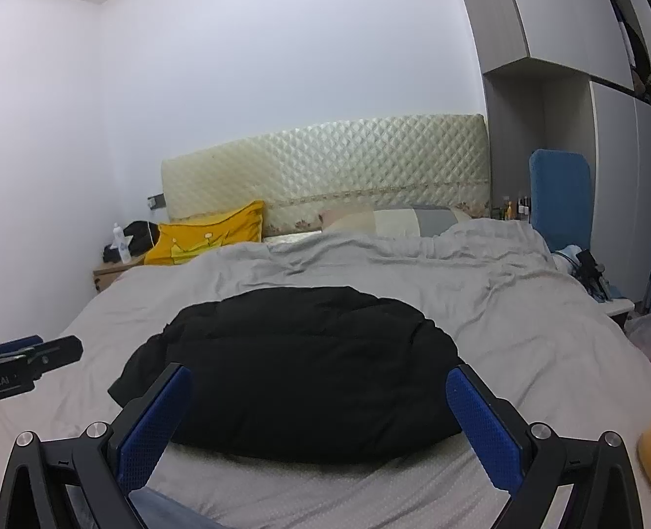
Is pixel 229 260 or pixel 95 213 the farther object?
pixel 95 213

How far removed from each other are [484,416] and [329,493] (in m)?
0.332

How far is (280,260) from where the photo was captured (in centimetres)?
100.3

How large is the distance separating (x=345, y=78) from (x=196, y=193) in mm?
1000

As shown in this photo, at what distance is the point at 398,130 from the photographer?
1317 millimetres

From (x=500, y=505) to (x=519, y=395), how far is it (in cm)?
21.1

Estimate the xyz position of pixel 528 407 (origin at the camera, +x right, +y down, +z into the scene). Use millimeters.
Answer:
(329, 223, 363)

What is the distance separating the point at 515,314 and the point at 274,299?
1.775 feet

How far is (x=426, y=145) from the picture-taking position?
1.321 m

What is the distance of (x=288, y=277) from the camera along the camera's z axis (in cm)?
95.7

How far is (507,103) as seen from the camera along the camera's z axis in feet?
3.934

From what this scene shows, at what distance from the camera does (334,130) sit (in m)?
1.366

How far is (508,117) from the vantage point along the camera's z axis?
122.8cm

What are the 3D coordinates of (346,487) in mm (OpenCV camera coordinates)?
(28, 282, 307)

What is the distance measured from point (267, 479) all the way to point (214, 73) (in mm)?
1791

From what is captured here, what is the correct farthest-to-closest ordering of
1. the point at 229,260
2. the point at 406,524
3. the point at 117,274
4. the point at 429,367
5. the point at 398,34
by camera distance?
1. the point at 117,274
2. the point at 398,34
3. the point at 229,260
4. the point at 429,367
5. the point at 406,524

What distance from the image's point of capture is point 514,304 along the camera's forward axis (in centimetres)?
63.0

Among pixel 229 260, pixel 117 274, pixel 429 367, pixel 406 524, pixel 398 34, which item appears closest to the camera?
pixel 406 524

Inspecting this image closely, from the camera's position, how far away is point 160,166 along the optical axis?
62.34 inches

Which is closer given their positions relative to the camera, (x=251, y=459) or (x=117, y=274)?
(x=251, y=459)

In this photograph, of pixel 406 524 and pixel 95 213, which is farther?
pixel 95 213

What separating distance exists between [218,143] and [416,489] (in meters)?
1.699

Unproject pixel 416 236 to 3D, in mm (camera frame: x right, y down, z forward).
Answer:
(346, -109, 1108)
